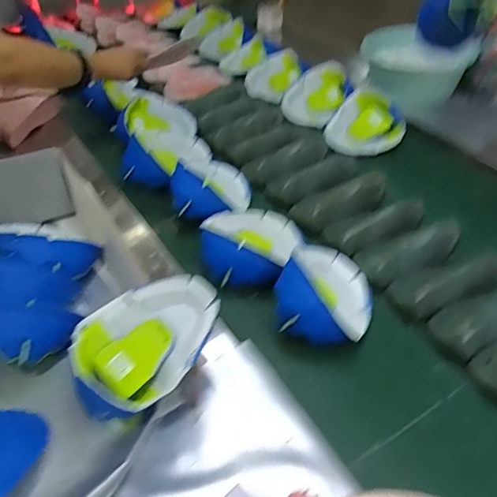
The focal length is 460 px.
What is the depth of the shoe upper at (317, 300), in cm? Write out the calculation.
Endpoints: (323, 246), (323, 345)
True size ≈ 16.5 cm
Size in the image = 345 − 246 = 99 px
Depth = focal length × true size ÷ size in the image = 460 × 16.5 ÷ 99 = 76.7 cm
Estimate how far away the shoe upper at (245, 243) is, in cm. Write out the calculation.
Endpoints: (199, 241), (303, 241)
True size ≈ 19.1 cm
Size in the image = 303 − 199 = 104 px
Depth = focal length × true size ÷ size in the image = 460 × 19.1 ÷ 104 = 84.5 cm
